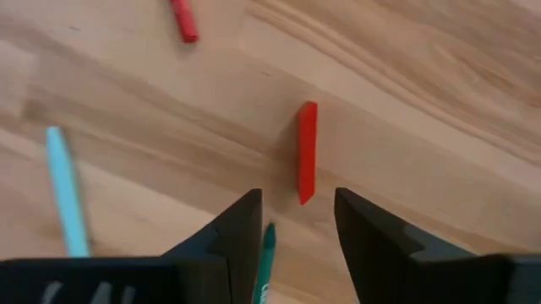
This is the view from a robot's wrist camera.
[INFO] the red crayon located at column 183, row 20/the spot at pixel column 379, row 194 farther from lens: spot at pixel column 379, row 194
[INFO] distance from camera to the spot at pixel column 436, row 25 (inches): 5.3
[INFO] the red block located at column 308, row 152 range from camera (inches): 5.7
[INFO] sensor-to-teal pen located at column 266, row 253 distance (inches): 6.2
[INFO] the light blue pen located at column 65, row 194 depth value (inches): 5.8
[INFO] est. distance the red block located at column 308, row 152 to the spot at pixel column 331, row 258 (inches): 2.7
[INFO] the spot at pixel column 224, row 26 distance to camera (inches): 5.2
